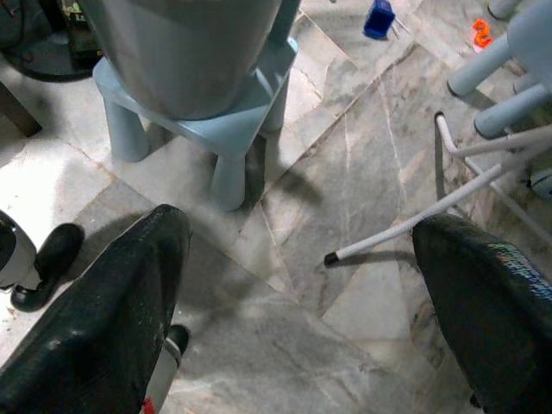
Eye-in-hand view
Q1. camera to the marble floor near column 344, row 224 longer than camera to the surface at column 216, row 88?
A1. yes

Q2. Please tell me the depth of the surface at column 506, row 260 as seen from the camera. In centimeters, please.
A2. 6.8 centimeters

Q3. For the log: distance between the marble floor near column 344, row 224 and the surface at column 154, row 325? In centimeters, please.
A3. 82.1 centimeters

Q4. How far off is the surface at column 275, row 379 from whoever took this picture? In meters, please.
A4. 0.752 meters

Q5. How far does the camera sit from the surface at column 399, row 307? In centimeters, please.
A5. 85.0 centimeters

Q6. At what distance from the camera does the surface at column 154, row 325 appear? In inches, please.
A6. 3.0 inches

